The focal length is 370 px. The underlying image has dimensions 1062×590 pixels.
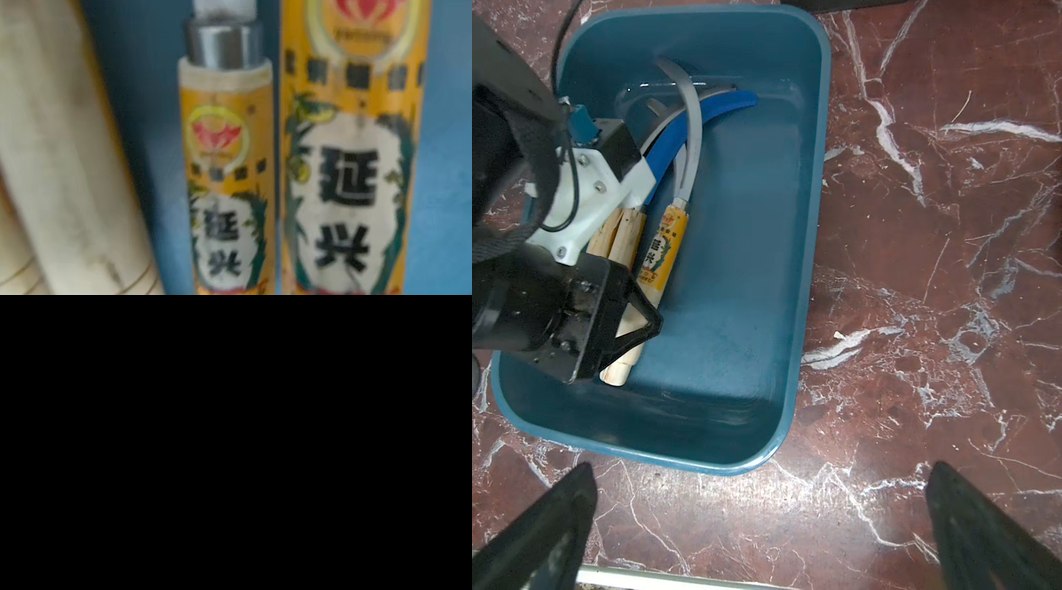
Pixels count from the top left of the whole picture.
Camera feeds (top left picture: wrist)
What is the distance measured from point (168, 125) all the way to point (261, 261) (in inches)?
1.67

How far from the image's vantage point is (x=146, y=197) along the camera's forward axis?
11.6cm

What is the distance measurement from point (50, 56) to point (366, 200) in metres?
0.066

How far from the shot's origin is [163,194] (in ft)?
0.380

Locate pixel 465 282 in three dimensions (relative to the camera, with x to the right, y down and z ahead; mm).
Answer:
(95, 54, 137)

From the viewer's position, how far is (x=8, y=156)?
9.2 centimetres

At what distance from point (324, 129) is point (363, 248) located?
1.9 centimetres

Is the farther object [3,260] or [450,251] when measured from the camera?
[450,251]

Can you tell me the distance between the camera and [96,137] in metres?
0.093

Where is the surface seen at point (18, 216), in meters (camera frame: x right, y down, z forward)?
(-0.049, 0.015, 0.106)

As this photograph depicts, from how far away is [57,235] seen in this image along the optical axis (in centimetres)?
9.8

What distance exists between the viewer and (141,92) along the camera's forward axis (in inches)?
4.08

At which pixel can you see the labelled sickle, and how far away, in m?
[356,124], 0.048 m

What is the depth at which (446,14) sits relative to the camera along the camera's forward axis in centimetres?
9.4

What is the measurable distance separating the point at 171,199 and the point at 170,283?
3.0 centimetres

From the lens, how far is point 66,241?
0.322 feet

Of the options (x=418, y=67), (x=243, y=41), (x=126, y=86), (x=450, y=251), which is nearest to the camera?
(x=418, y=67)

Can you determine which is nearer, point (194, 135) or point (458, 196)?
point (194, 135)
